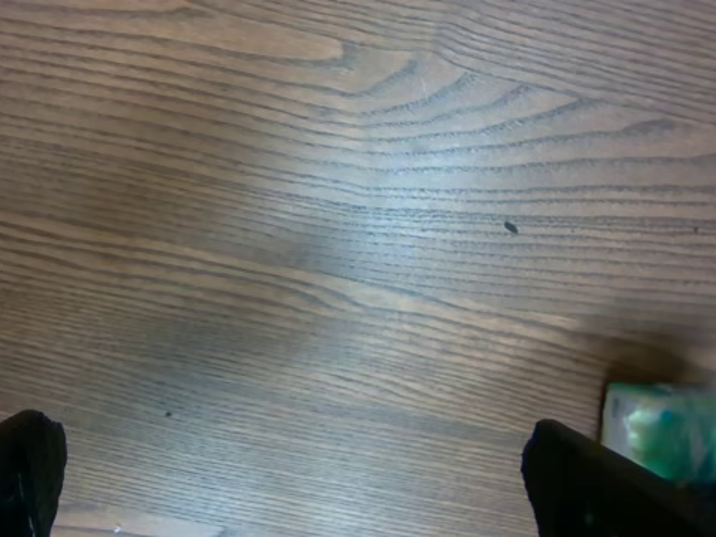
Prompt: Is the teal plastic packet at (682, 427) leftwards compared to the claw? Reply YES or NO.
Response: NO.

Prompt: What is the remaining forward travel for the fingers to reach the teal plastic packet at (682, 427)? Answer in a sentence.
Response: The fingertips would come level with the teal plastic packet at (682, 427) after a forward move of 4.9 inches.

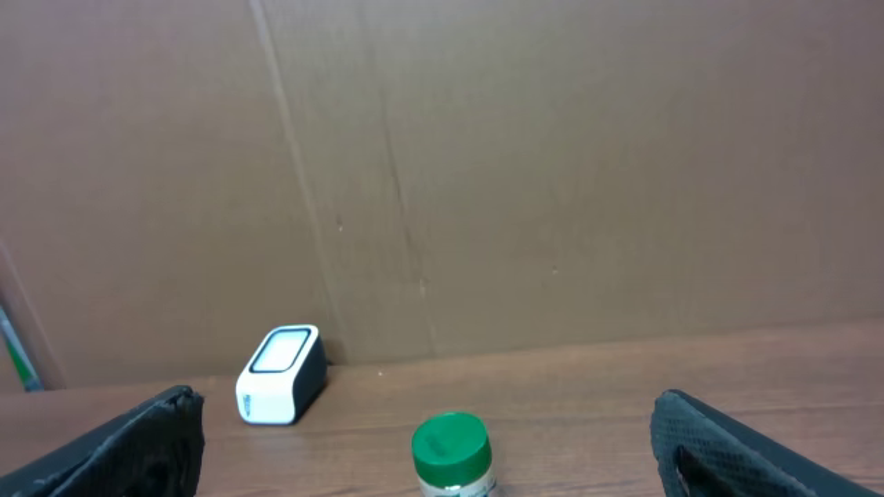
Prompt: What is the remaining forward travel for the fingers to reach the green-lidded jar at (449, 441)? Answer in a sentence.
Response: The fingertips would come level with the green-lidded jar at (449, 441) after a forward move of 7.8 inches.

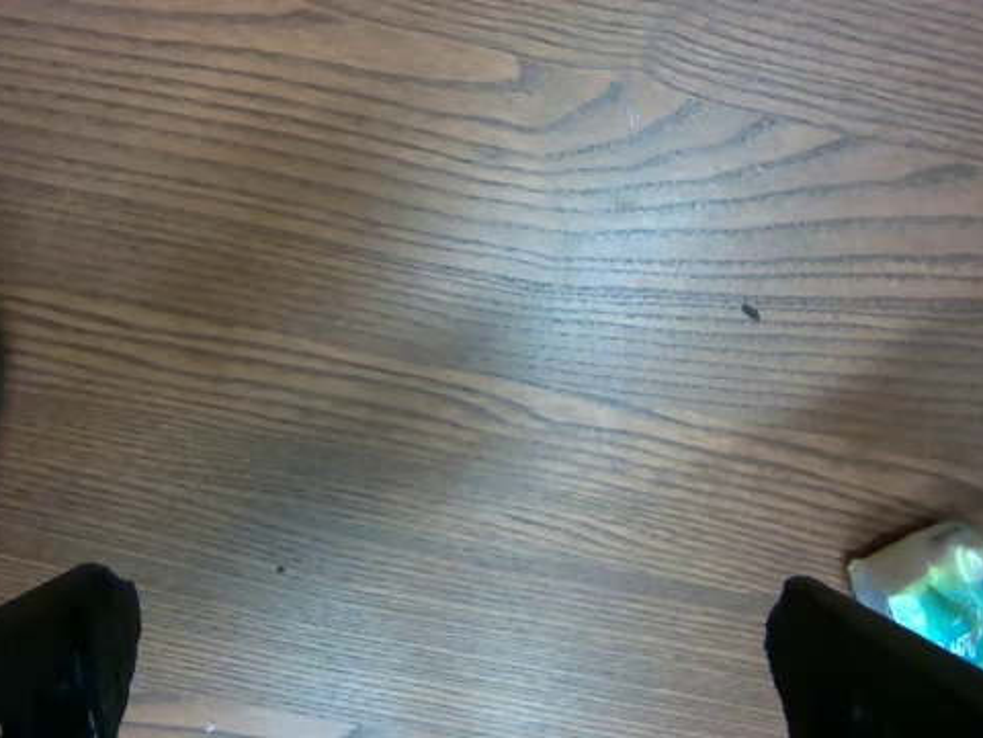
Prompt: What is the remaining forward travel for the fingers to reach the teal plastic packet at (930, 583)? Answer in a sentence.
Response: The fingertips would come level with the teal plastic packet at (930, 583) after a forward move of 5.1 inches.

